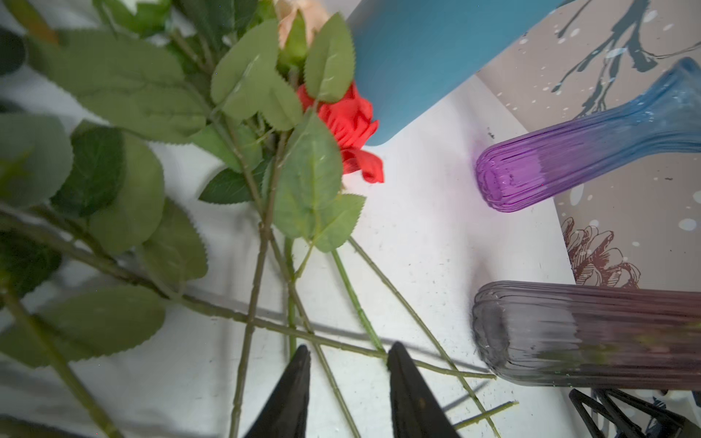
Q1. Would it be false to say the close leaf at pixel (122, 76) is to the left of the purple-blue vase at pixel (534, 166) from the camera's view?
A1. no

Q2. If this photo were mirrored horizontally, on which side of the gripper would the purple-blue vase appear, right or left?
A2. left

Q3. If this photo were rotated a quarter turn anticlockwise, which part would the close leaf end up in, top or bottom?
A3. bottom

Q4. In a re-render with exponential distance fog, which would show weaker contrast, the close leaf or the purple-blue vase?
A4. the purple-blue vase

